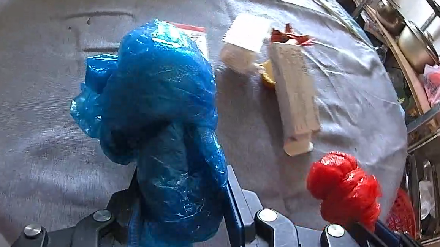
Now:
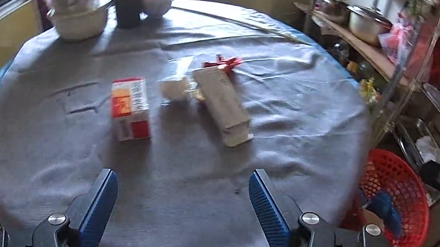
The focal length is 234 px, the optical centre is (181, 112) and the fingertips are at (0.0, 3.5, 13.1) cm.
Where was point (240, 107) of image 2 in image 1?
[314, 111]
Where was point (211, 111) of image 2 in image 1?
[283, 106]
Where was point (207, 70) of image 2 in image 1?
[288, 49]
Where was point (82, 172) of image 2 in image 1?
[93, 152]
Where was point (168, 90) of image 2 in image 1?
[232, 57]
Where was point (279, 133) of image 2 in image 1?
[336, 150]
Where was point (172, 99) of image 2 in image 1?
[230, 67]
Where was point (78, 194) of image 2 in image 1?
[85, 188]
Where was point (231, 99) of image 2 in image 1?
[309, 98]
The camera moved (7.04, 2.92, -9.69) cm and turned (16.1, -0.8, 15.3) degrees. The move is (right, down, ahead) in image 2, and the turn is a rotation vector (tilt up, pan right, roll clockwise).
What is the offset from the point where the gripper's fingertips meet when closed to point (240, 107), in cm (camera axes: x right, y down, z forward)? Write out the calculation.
Match in image 1: (314, 111)
Lens distortion: too large to triangulate
Depth ≈ 32.2 cm
Right of the camera ≈ 8.3 cm
Down from the camera ≈ -0.6 cm
Offset = (right, down, depth) − fingertips = (8.3, -0.6, 32.2) − (0.0, 3.5, 13.1) = (8.3, -4.1, 19.1) cm
Between the fingers? no
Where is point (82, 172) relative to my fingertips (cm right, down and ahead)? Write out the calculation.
Match in image 1: (93, 152)
Lens distortion: large, but it mostly cancels out here
Without the rotation = (93, 152) rotated by (-16.1, 0.8, -15.3) degrees = (112, 249)
Parallax in y = 249 − 172 = 77 px
Pixels from centre = 249 − 112 = 137 px
Depth = (focal length × move down − pixels from centre × move ahead) / parallax = (234 × 2.92 − 137 × (-9.69)) / 77 = (683.28 − (-1327.53)) / 77 = 2010.81 / 77 = 26.1 cm
Right of the camera ≈ -12.1 cm
Down from the camera ≈ 7.3 cm
Offset = (right, down, depth) − fingertips = (-12.1, 7.3, 26.1) − (0.0, 3.5, 13.1) = (-12.1, 3.8, 13.0) cm
Between the fingers? no
